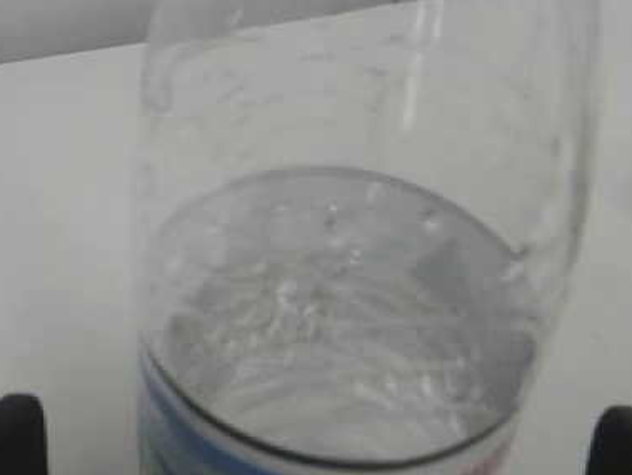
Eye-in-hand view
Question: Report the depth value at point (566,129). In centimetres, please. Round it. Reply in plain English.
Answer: 42 cm from the camera.

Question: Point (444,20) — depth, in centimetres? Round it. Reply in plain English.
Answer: It's roughly 53 cm from the lens.

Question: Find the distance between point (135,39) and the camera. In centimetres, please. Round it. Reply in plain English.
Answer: The depth is 49 cm.

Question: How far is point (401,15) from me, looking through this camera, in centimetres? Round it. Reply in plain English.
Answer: The depth is 53 cm.

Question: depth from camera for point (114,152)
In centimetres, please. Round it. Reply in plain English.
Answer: Around 37 cm.

